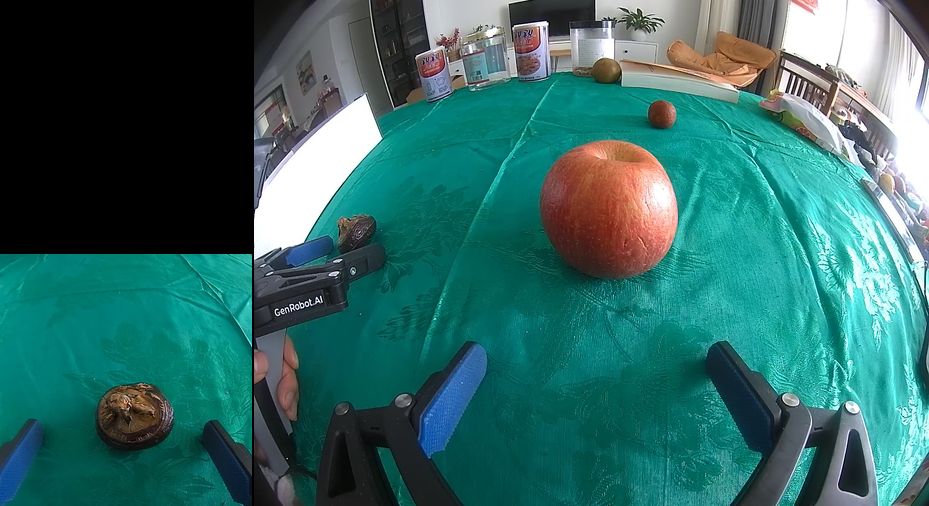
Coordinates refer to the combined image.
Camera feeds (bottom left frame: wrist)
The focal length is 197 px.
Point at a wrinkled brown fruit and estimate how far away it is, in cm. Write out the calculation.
Pixel: (134, 414)
Opposite edges: (95, 422), (173, 411)
Size in pixels = √((173 − 95)² + (422 − 411)²) = 79 px
Physical size ≈ 4.0 cm
Distance = focal length × physical size / size in pixels = 197 × 4.0 / 79 = 10.0 cm
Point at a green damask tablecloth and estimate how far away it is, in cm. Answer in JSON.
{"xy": [123, 308], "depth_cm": 18.1}
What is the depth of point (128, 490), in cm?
9.1
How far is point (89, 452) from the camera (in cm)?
10.5
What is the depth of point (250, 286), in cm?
22.2
